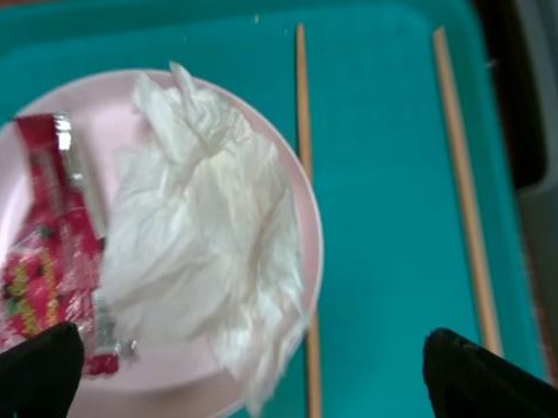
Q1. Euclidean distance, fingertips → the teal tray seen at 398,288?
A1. The fingertips are 154 mm from the teal tray seen at 398,288.

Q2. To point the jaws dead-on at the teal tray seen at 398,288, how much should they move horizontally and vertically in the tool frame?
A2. Aligning the claw with the teal tray seen at 398,288 in the gripper's own frame takes 84 mm to the right and 67 mm down.

